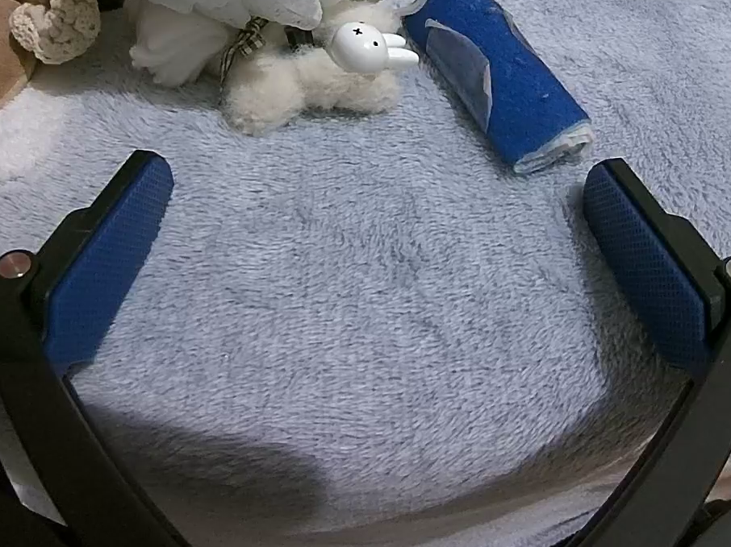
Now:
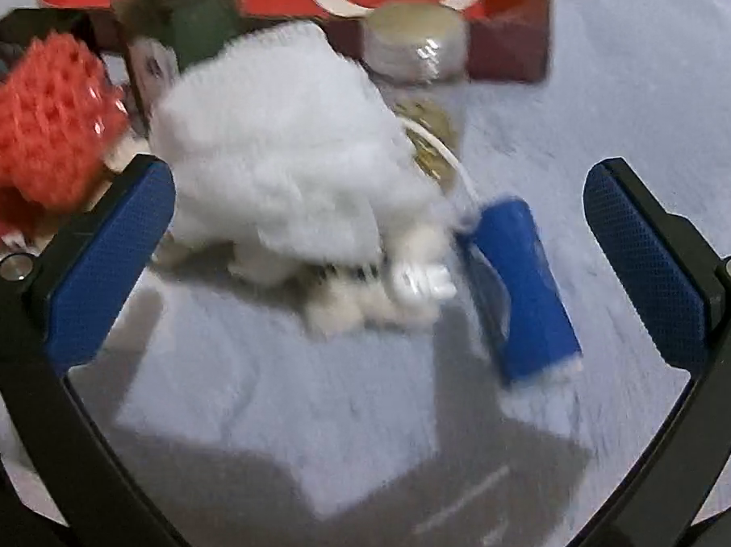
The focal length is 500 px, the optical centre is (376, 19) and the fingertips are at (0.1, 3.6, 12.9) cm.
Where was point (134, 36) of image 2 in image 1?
out of view
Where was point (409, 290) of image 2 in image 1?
[361, 45]
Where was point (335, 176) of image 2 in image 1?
out of view
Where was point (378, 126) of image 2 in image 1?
out of view
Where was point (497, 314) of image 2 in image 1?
[472, 81]
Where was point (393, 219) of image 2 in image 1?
out of view
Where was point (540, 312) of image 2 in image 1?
[526, 73]
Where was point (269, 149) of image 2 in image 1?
out of view
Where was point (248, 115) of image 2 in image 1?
out of view
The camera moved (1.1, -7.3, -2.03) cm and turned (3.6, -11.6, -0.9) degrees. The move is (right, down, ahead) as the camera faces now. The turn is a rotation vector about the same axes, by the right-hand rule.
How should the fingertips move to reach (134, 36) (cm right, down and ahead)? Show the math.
Same point in image 1: out of view, so can't triangulate
Estimated depth ≈ 17.9 cm
Right of the camera ≈ -9.5 cm
Down from the camera ≈ 0.7 cm
Offset = (right, down, depth) − fingertips = (-9.5, 0.7, 17.9) − (0.1, 3.6, 12.9) = (-9.6, -2.9, 5.0) cm
Between the fingers? no
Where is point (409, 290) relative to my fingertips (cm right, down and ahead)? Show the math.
Same point in image 1: (361, 45)
Lens distortion: too large to triangulate
Estimated depth ≈ 14.4 cm
Right of the camera ≈ 1.1 cm
Down from the camera ≈ 8.8 cm
Offset = (right, down, depth) − fingertips = (1.1, 8.8, 14.4) − (0.1, 3.6, 12.9) = (1.0, 5.2, 1.5) cm
Between the fingers? no
